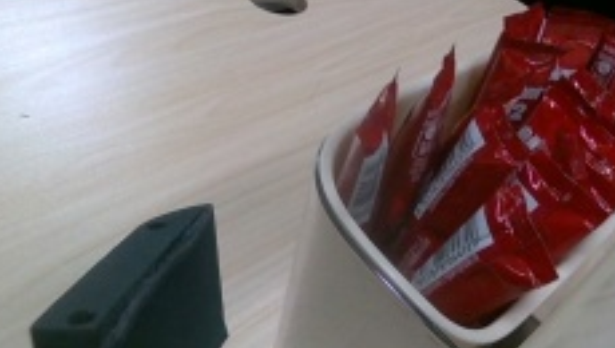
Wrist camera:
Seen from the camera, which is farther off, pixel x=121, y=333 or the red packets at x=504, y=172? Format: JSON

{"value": "red packets at x=504, y=172"}

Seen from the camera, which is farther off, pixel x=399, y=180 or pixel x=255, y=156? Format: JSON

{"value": "pixel x=255, y=156"}

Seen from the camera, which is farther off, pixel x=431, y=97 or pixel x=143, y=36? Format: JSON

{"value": "pixel x=143, y=36"}

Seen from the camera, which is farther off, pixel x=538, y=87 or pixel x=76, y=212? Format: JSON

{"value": "pixel x=76, y=212"}

